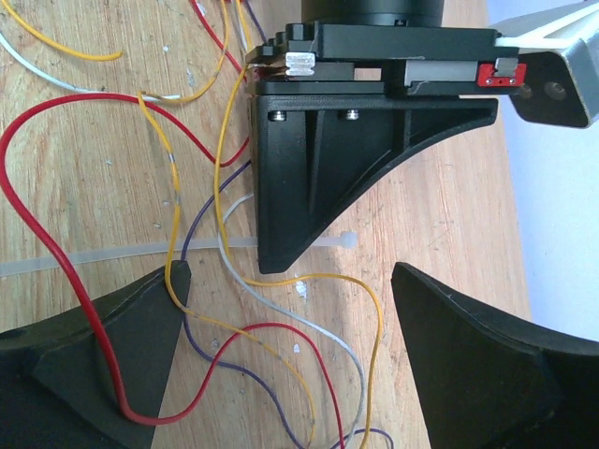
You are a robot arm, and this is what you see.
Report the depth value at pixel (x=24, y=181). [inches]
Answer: Close to 5.1 in.
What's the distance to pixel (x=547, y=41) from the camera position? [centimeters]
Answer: Pixel (x=547, y=41) sits about 14.3 cm away.
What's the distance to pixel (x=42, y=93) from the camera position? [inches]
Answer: 5.4 in, roughly.
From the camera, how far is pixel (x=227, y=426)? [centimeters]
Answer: 17.8 cm from the camera.
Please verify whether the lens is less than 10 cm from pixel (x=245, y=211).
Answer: No
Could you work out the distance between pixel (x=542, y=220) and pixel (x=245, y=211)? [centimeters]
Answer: Somewhere around 52.4 cm.
